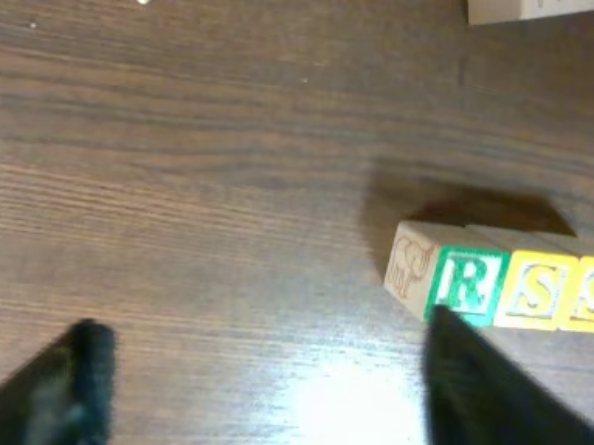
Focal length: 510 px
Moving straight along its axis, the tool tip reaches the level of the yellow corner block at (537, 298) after 8 cm.
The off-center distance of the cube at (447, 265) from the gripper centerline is 7 cm to the right.
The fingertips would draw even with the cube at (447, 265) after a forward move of 7 cm.
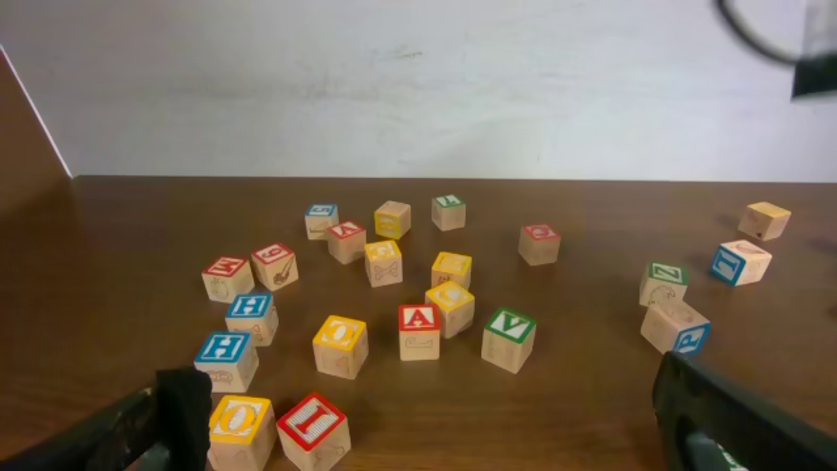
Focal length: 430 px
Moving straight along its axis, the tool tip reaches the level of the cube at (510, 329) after 18 cm.
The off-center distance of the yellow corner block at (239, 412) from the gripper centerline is 10 cm to the left.
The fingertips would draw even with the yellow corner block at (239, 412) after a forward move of 11 cm.
